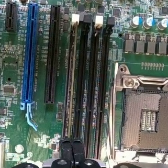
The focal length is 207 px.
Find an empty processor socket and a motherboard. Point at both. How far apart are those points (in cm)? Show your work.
Empty processor socket: at (149, 112), depth ≈ 19.5 cm
Motherboard: at (8, 70), depth ≈ 19.7 cm
Offset across the image ≈ 14.1 cm
Depth offset = 19.7 - 19.5 = 0.2 cm
Distance = sqrt(offset across the image^2 + depth offset^2) = sqrt(14.1^2 + 0.2^2) = 14.1 cm
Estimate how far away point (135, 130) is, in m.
0.195
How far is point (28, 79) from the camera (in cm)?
18.9
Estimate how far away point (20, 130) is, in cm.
19.8
